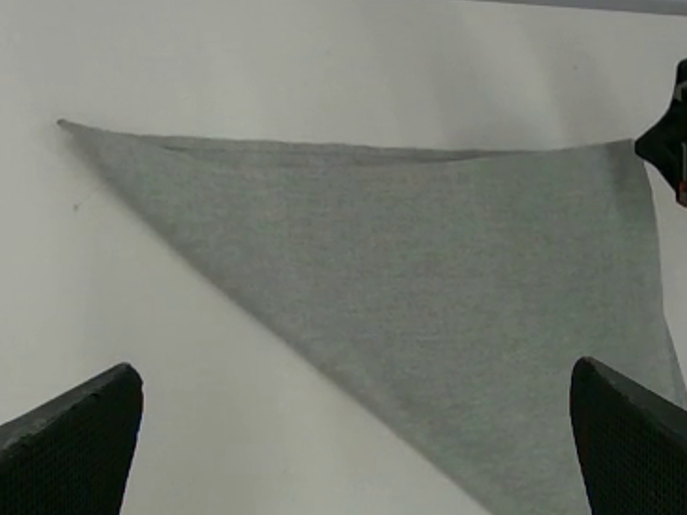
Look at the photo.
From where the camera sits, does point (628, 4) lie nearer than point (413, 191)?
Nope.
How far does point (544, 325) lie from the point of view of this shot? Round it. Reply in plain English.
About 59 cm from the camera.
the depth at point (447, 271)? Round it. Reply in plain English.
Looks like 58 cm.
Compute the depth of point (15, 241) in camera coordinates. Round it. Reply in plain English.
Maybe 48 cm.
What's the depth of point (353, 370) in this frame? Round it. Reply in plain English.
Roughly 52 cm from the viewpoint.
